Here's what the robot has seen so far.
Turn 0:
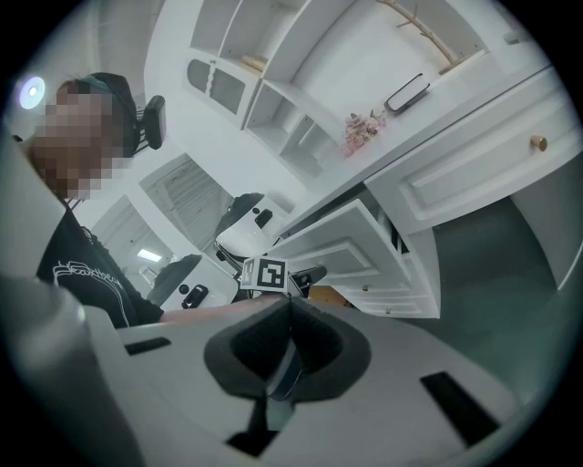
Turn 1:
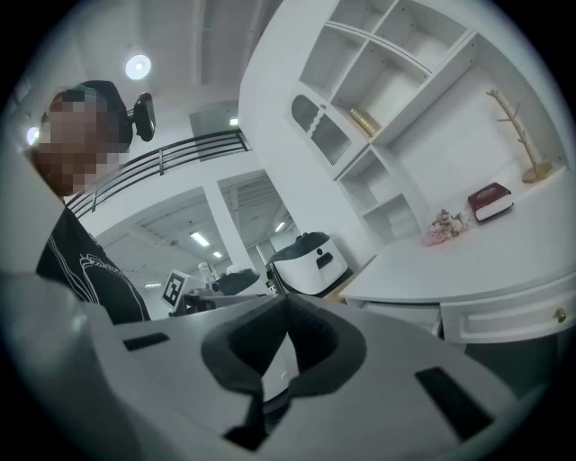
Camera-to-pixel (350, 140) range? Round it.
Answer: It's roughly 56cm from the lens.
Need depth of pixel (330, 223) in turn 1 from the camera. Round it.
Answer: Looks like 132cm.
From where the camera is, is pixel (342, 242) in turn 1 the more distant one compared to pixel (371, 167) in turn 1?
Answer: yep
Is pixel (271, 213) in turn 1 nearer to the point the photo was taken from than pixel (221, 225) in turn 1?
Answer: nope
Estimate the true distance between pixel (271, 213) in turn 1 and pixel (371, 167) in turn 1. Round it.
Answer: Estimated: 397cm.
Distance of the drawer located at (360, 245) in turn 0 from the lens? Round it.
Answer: The drawer located at (360, 245) in turn 0 sits about 24cm away.
